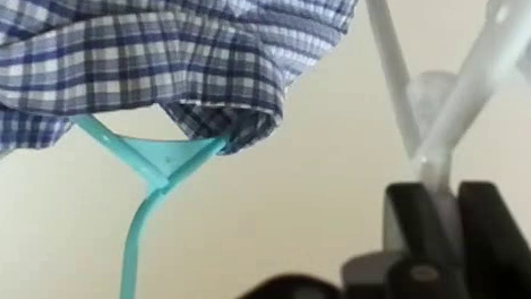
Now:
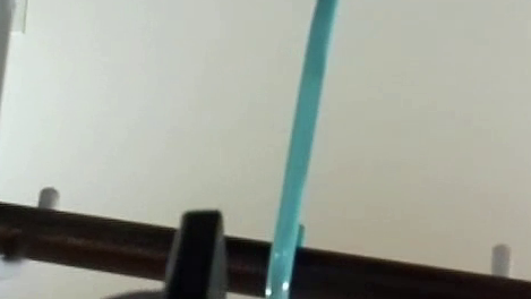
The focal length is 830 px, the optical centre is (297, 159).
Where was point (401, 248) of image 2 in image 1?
[324, 260]
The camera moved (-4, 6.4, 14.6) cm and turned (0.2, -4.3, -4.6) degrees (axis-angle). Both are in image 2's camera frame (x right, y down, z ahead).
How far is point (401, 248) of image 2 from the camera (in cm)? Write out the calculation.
Match in image 1: (324, 260)
Lens distortion: small
With the camera's turn undone = (324, 260) rotated by (-0.2, 4.3, 4.6) degrees = (378, 268)
Parallax in x = 378 - 401 = -23 px
Pixels from centre = 378 - 297 = 81 px
Depth = (focal length * move right - pixels from centre * move ahead) / parallax = (830 * (-4) - 81 * 14.6) / (-23) = (-3320 - 1182.6) / (-23) = -4502.6 / (-23) = 195.8 cm
